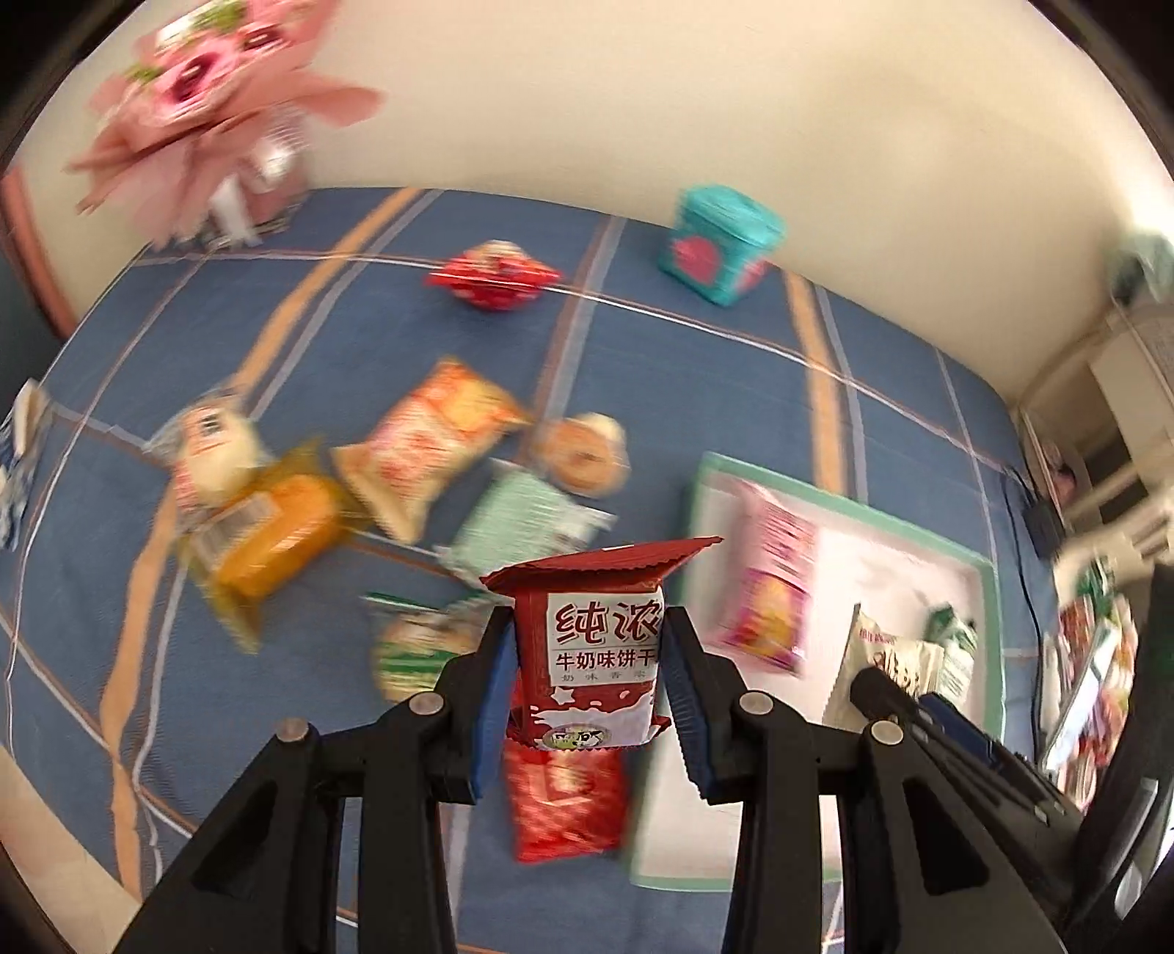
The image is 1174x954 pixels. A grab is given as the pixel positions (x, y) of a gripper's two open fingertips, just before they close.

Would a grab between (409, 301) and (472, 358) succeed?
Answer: No

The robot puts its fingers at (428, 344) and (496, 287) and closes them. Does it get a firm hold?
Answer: No

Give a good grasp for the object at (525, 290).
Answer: [[500, 320], [564, 274]]

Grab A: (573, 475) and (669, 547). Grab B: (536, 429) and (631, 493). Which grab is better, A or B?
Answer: B

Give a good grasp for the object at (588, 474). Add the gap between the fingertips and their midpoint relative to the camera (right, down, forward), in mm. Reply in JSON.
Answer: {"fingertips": [[534, 437], [624, 494]], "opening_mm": 60, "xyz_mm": [-4, -22, 251]}

